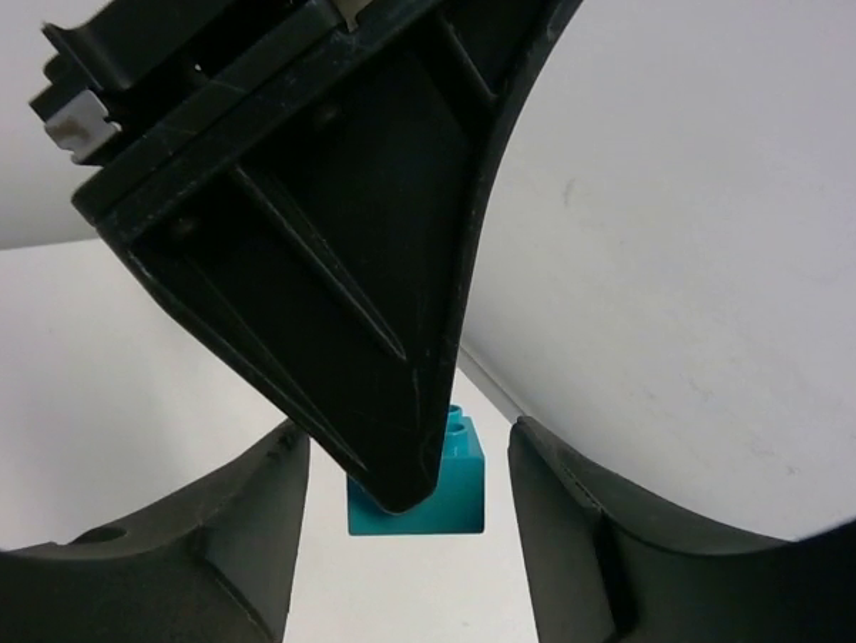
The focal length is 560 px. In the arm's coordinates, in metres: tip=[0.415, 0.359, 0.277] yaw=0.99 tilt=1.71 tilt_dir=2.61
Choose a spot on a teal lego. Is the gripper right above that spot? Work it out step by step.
Teal lego: pixel (456, 506)
Where the gripper would land: below the picture
Gap right in the picture ≈ 0.008 m
Gap up in the picture ≈ -0.026 m, after correcting for the viewing angle (in raw pixels, the point is above the landing spot)
Picture right, in the arm's axes = (cos(yaw), sin(yaw)) = (cos(0.99), sin(0.99)) = (0.549, 0.836)
Picture up, in the arm's axes = (-sin(yaw), cos(yaw)) = (-0.836, 0.549)
Move = gap right * picture right + gap up * picture up = 0.008 * (0.549, 0.836) + (-0.026) * (-0.836, 0.549) = (0.026, -0.008) m
Goal = tip + move = (0.415, 0.359) + (0.026, -0.008) = (0.441, 0.351) m
Length of the move = sqrt(0.026^2 + (-0.008)^2) = 0.027 m
Lined up (within 0.02 m)? 0.027 >= 0.02, so no
